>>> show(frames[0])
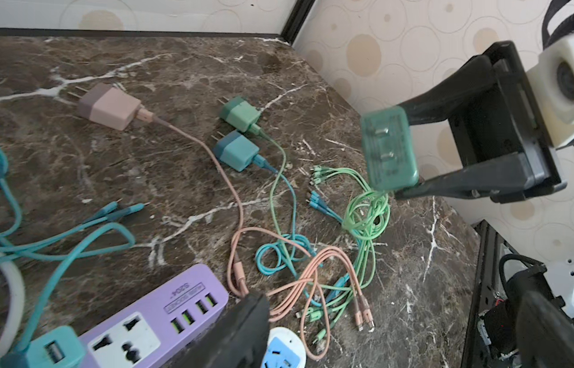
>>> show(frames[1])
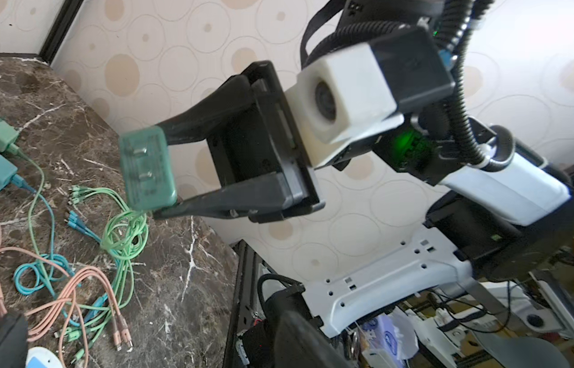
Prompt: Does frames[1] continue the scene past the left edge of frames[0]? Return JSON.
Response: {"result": "no"}

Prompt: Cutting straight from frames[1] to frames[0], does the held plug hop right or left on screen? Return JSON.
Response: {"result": "right"}

